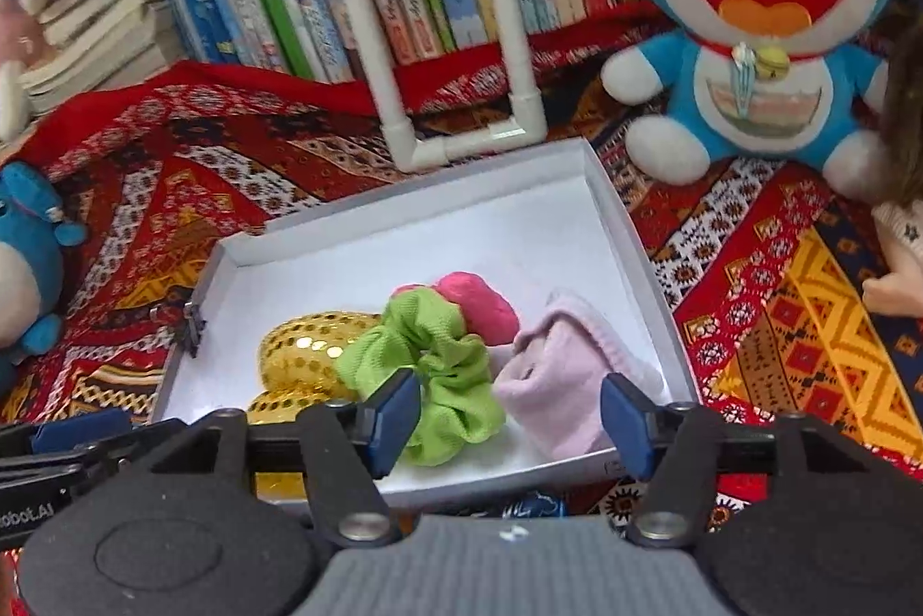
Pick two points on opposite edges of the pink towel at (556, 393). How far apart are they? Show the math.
Physical span ≈ 5.6 cm
Opposite edges: (523, 427), (616, 334)
Apparent span = √((616 − 523)² + (427 − 334)²) = 132 px
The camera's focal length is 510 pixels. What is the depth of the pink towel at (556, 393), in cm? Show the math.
Depth = focal length × physical span ÷ apparent span = 510 × 5.6 ÷ 132 = 21.6 cm
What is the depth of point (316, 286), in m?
0.340
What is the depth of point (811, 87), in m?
0.270
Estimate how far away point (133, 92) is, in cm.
31.5
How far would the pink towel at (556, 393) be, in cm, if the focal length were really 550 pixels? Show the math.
Depth = focal length × physical span ÷ apparent span = 550 × 5.6 ÷ 132 = 23.3 cm
